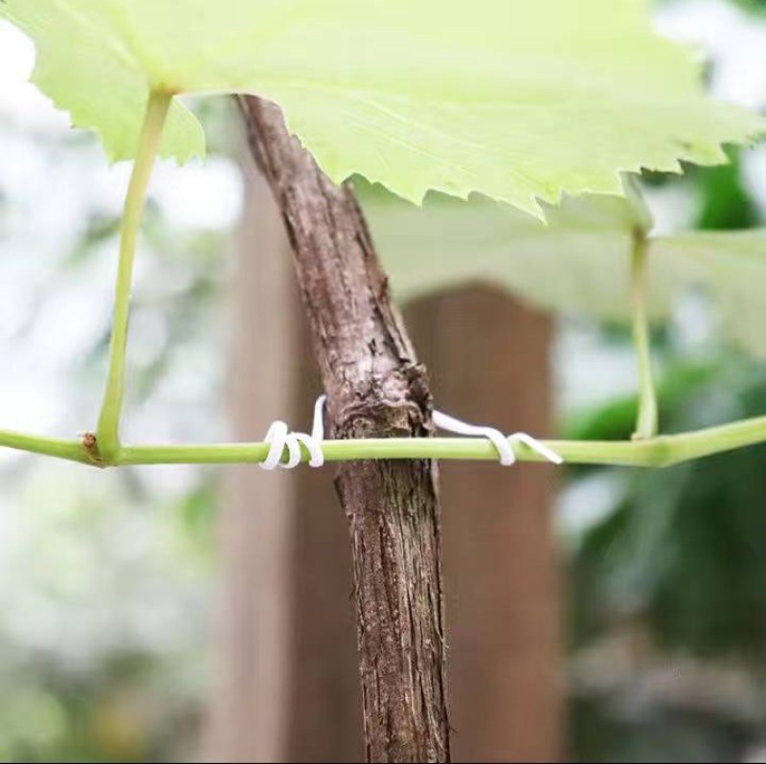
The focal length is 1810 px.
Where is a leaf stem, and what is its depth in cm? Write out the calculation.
Position in the image: (125, 272)
Edges: (102, 459), (154, 91)
Apparent size = sqrt((154 - 102)^2 + (459 - 91)^2) = 372 px
Real size: about 7.7 cm
Depth = focal length * real size / apparent size = 1810 * 7.7 / 372 = 37.5 cm
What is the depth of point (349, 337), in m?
0.41
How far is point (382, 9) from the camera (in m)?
0.35
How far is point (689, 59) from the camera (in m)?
0.36
